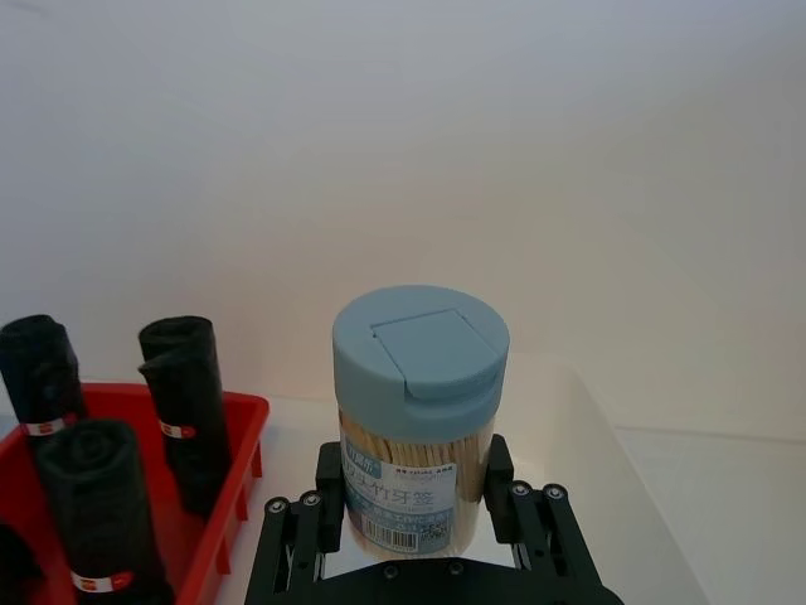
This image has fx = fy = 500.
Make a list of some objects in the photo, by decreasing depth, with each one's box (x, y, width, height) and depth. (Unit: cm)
- black garbage bag roll: [139, 316, 93, 202], 32.4 cm
- black garbage bag roll: [0, 315, 87, 134], 31.9 cm
- red plastic basket: [0, 384, 270, 221], 28.9 cm
- black garbage bag roll: [38, 420, 136, 185], 21.8 cm

